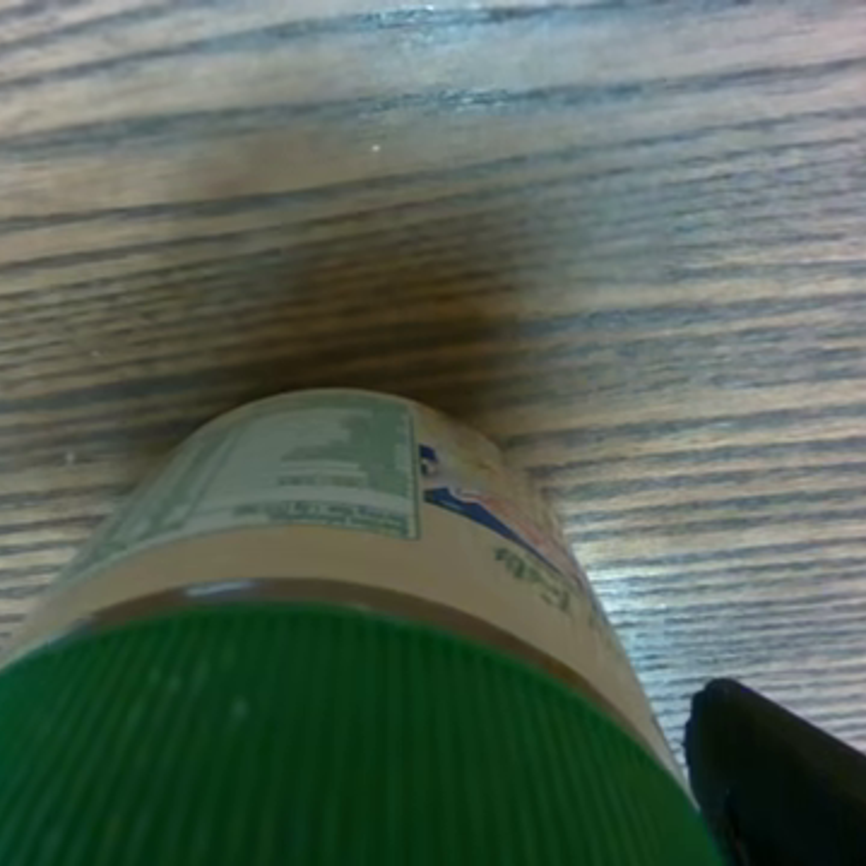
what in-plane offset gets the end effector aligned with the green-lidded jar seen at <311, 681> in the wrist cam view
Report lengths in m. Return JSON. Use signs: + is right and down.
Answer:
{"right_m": -0.002, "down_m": -0.032}
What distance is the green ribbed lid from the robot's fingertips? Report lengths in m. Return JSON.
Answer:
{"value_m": 0.046}
